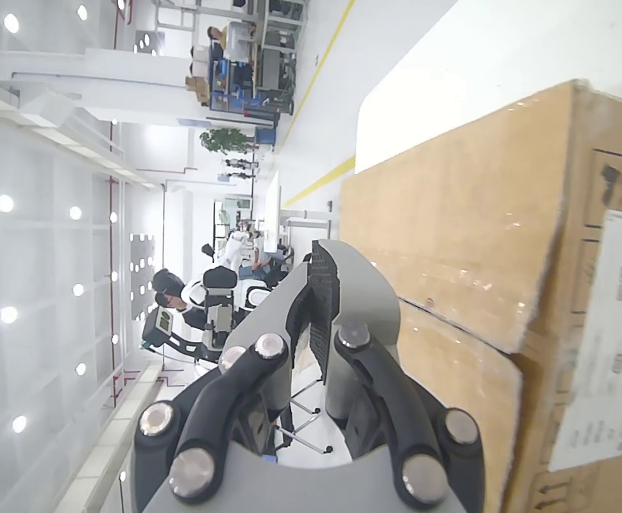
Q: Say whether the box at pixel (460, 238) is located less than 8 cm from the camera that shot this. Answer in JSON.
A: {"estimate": false}
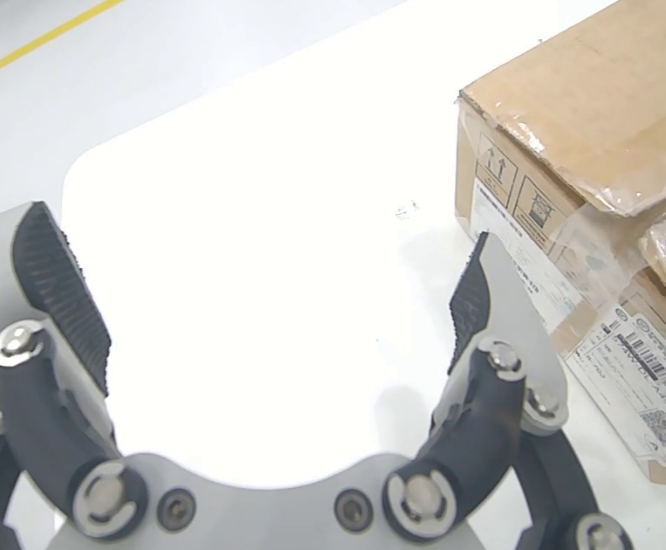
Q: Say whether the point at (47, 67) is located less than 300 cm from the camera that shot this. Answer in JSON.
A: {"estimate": true}
